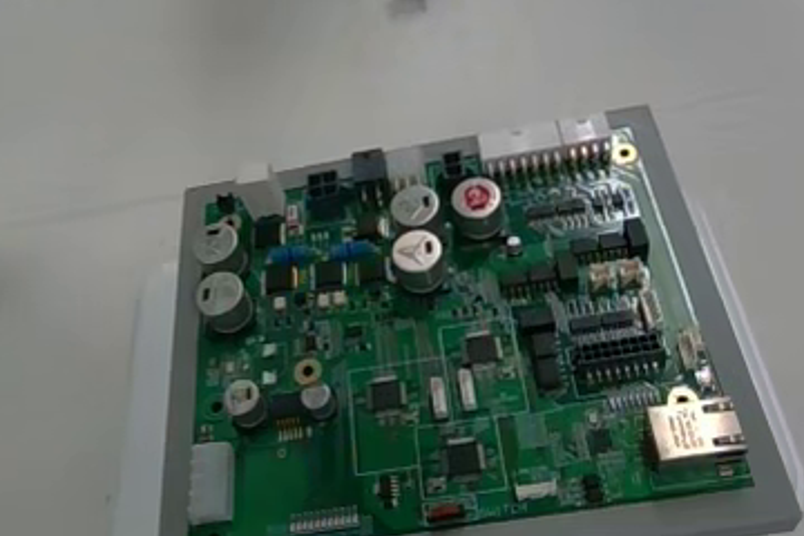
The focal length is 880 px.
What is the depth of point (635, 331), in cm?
28.6
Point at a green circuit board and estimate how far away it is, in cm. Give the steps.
Pixel: (554, 356)
Edge pixels: (197, 366), (690, 309)
Apparent span = √((690 − 197)² + (366 − 309)²) = 496 px
Real span ≈ 16.9 cm
Depth = focal length × real span ÷ apparent span = 880 × 16.9 ÷ 496 = 30.0 cm
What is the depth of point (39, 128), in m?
0.633
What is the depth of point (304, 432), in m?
0.288
